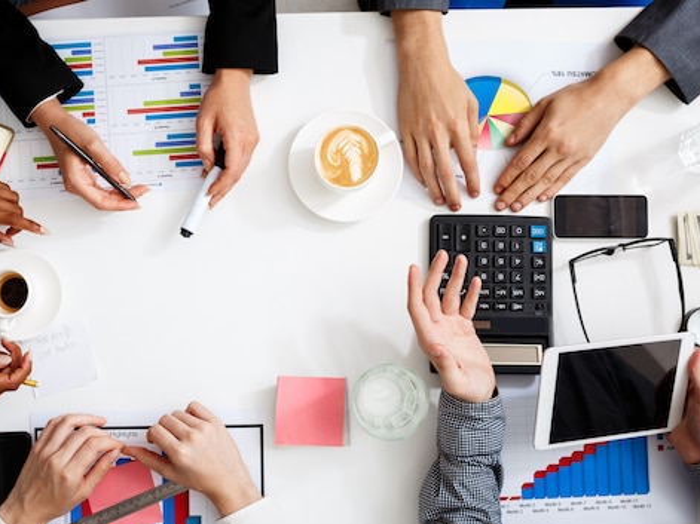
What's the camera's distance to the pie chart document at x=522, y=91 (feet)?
4.1 feet
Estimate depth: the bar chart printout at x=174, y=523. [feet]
4.0 feet
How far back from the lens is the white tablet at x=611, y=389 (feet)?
3.8 feet
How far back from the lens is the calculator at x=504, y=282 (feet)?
4.0 feet
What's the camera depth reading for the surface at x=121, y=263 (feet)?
4.0 feet
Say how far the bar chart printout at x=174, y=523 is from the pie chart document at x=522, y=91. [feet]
2.4 feet
